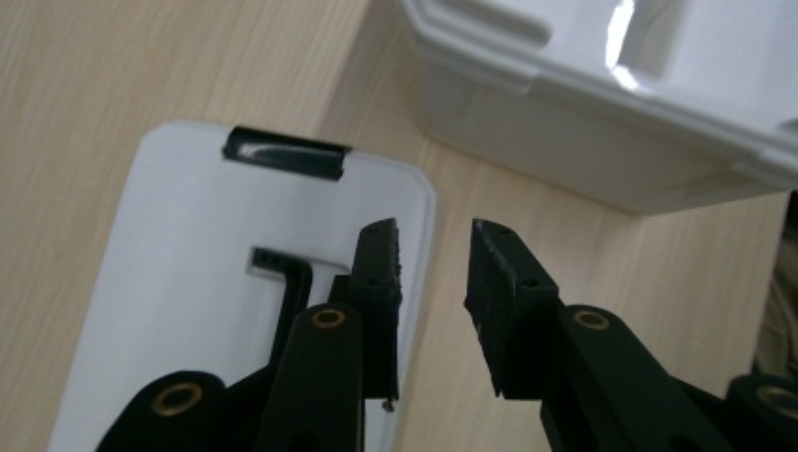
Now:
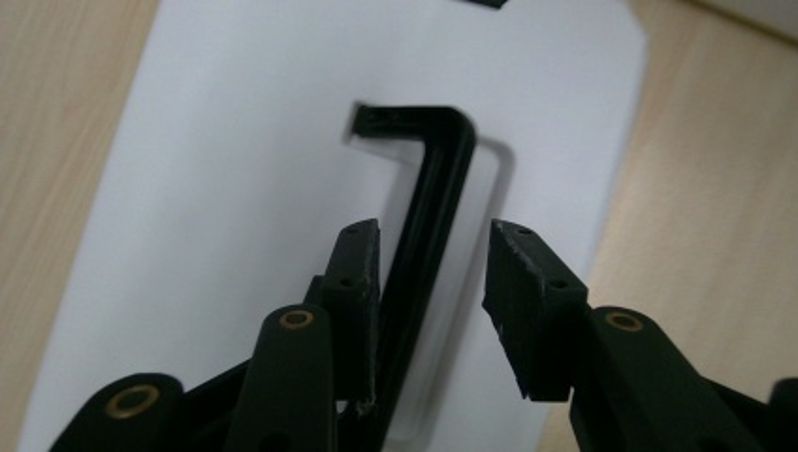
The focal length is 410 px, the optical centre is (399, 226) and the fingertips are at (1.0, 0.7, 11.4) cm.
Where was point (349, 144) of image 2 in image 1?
[250, 272]
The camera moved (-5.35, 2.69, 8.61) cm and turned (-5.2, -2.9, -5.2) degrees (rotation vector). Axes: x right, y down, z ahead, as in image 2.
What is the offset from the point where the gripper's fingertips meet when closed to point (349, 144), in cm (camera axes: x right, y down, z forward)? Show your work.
In image 1: (250, 272)
Lens distortion: small
Without the rotation = (250, 272) rotated by (5.2, 2.9, 5.2) degrees = (272, 222)
Parallax in y = 222 − 144 = 78 px
Pixels from centre = 222 − 226 = -4 px
Depth = (focal length × move down − pixels from centre × move ahead) ÷ parallax = (410 × 2.69 − (-4) × 8.61) ÷ 78 = (1102.9 − (-34.44)) ÷ 78 = 1137.34 ÷ 78 = 14.6 cm
Right of the camera = (x − centre x) × depth ÷ focal length = (349 − 399) × 14.6 ÷ 410 = -1.8 cm
Down from the camera = (y − centre y) × depth ÷ focal length = (144 − 226) × 14.6 ÷ 410 = -2.9 cm
From the fingertips = (right, down, depth) − fingertips = (-1.8, -2.9, 14.6) − (1.0, 0.7, 11.4) = (-2.8, -3.6, 3.2) cm
Would closing now pinch that exact spot? no
